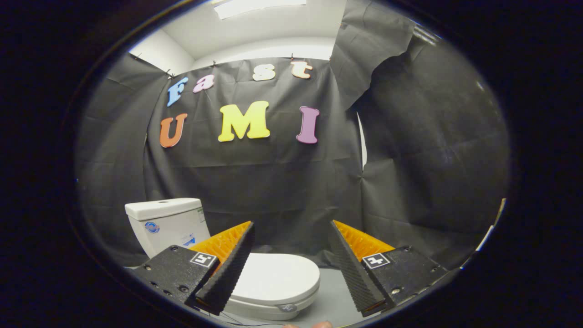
### Tell me the distance between the spot at (379, 134) and the spot at (200, 131).
[1] 61.2 centimetres [2] 228.7 centimetres [3] 118.3 centimetres [4] 31.6 centimetres
[3] 118.3 centimetres

### Tell me the distance from the camera to the spot at (380, 171).
[1] 121.7 centimetres [2] 67.6 centimetres
[2] 67.6 centimetres

### The spot at (322, 74) is how far from the camera?
[1] 56.1 centimetres [2] 31.9 centimetres [3] 98.8 centimetres [4] 18.1 centimetres
[3] 98.8 centimetres

### how far away is the spot at (379, 134) from the camera in this shot
[1] 8.3 centimetres [2] 32.7 centimetres [3] 16.5 centimetres [4] 64.9 centimetres
[4] 64.9 centimetres

### How far does the camera sit from the spot at (200, 131)?
[1] 57.8 centimetres [2] 91.1 centimetres
[2] 91.1 centimetres

